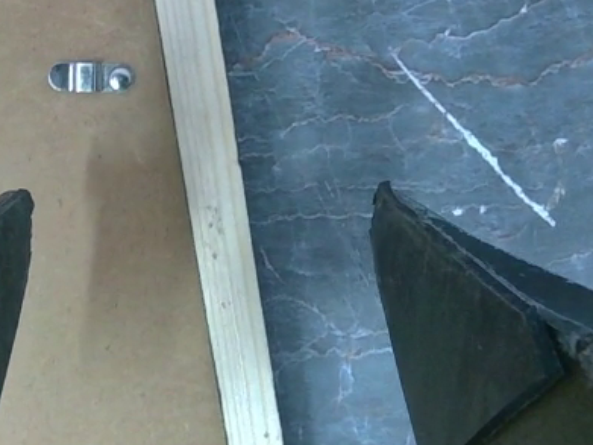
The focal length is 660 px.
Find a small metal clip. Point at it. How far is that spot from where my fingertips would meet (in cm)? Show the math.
Where the fingertips would meet: pixel (200, 204), depth ≈ 15.0 cm
Small metal clip: pixel (75, 75), depth ≈ 18.1 cm
Ahead = object depth - fingertip depth = 18.1 - 15.0 = 3.1 cm
Right of the fingertips ≈ -3.5 cm
Down from the fingertips ≈ -3.2 cm
Distance = √(ahead² + right² + down²) = √(3.1² + (-3.5)² + (-3.2)²) = 5.7 cm
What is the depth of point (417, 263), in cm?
11.5
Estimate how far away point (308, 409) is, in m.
0.193
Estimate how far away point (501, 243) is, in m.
0.189
